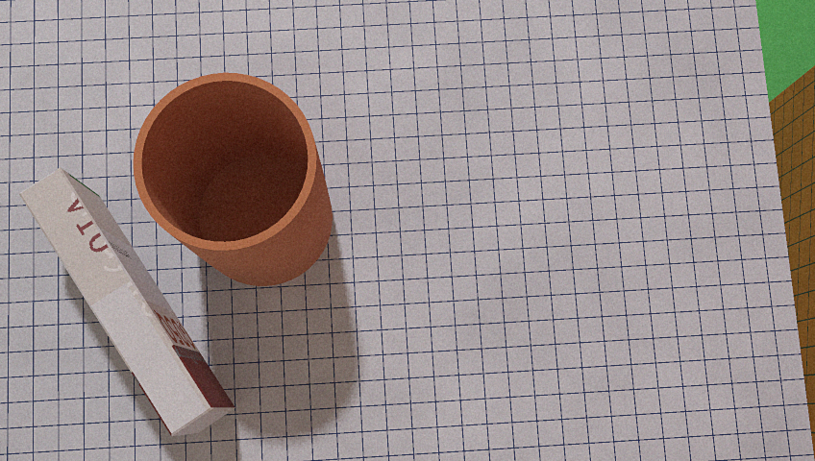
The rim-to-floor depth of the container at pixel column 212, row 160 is 10.1 cm.
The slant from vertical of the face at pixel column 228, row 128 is 0 degrees.
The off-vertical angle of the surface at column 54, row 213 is 90 degrees.
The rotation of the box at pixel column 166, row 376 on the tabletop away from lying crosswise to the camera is 56 degrees.
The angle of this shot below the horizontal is 80 degrees.
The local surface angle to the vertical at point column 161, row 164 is 0 degrees.
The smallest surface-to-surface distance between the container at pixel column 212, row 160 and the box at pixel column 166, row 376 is 2.4 cm.
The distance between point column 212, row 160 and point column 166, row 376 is 9.7 cm.
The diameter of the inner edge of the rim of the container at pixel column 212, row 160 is 5.7 cm.
